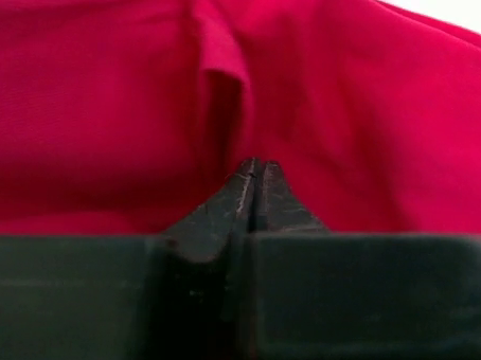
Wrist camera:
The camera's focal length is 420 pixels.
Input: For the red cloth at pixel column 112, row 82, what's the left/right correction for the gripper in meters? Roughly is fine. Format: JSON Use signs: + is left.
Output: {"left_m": 0.05}
